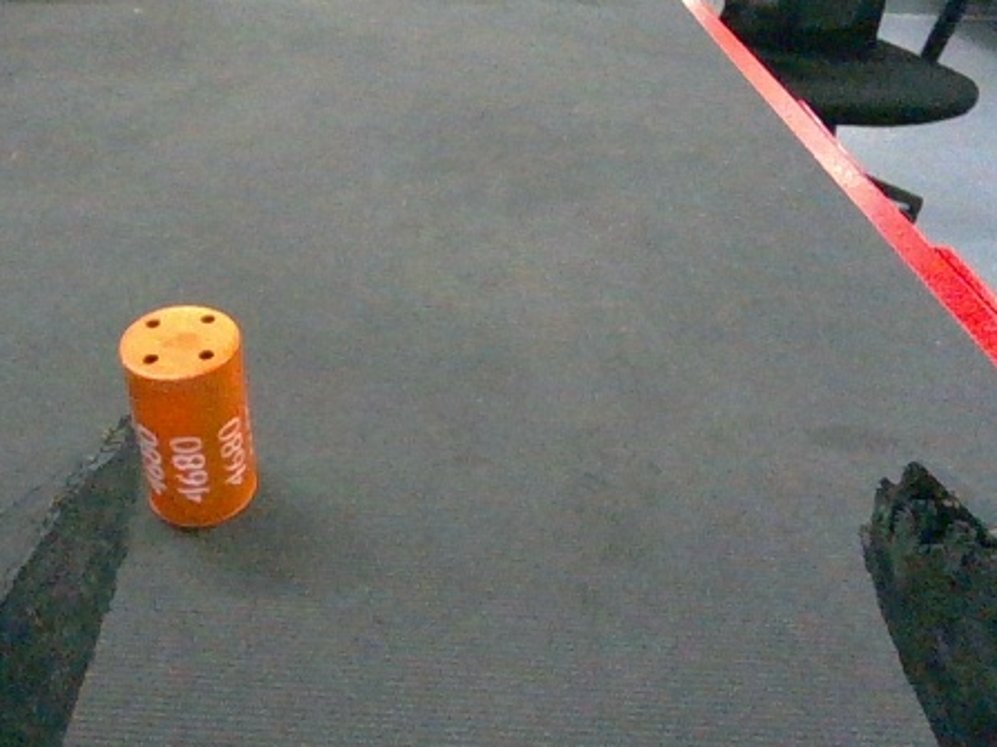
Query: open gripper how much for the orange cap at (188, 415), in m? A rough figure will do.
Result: 0.04 meters
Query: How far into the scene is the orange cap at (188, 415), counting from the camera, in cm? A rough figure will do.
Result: 33 centimeters
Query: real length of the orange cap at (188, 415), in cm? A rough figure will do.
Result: 9 centimeters
